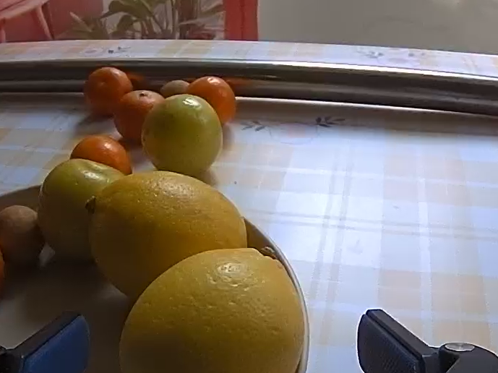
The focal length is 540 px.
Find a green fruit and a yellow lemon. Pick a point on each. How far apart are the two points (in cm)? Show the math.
Green fruit: at (182, 139), depth ≈ 29.0 cm
Yellow lemon: at (214, 337), depth ≈ 12.5 cm
Difference across the image ≈ 6.7 cm
Depth difference = 29.0 − 12.5 = 16.5 cm
Straight-line distance = √(difference across the image² + depth difference²) = √(6.7² + 16.5²) = 17.8 cm
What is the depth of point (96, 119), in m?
0.385
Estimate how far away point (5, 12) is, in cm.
93.3
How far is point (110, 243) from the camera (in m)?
0.197
